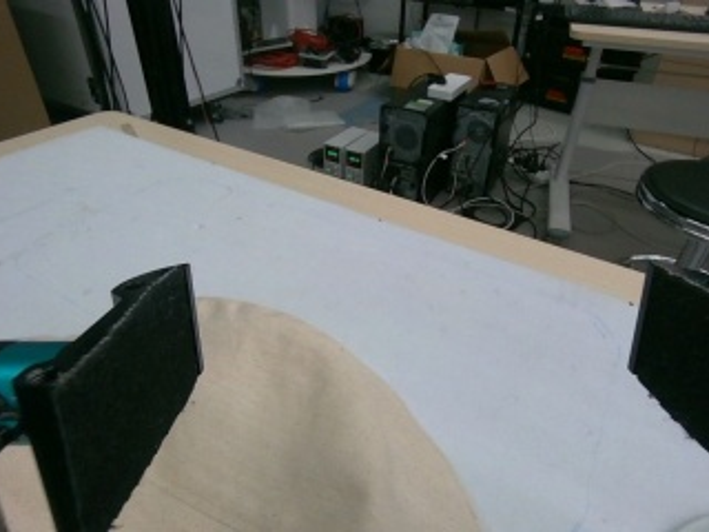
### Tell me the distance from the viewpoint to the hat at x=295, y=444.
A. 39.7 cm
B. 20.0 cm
B.

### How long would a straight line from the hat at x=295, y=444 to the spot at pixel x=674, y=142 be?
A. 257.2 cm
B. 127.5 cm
A.

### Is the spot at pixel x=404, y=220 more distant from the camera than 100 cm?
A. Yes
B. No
B.

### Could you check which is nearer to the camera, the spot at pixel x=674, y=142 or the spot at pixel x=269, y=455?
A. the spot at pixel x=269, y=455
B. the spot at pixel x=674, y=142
A.

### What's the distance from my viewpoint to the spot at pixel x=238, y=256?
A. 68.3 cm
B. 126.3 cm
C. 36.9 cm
C.

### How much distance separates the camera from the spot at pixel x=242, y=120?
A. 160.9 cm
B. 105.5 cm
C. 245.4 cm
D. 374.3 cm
C.

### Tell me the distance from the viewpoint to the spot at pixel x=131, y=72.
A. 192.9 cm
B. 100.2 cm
A.

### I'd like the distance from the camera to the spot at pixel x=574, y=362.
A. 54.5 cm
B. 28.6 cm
B.

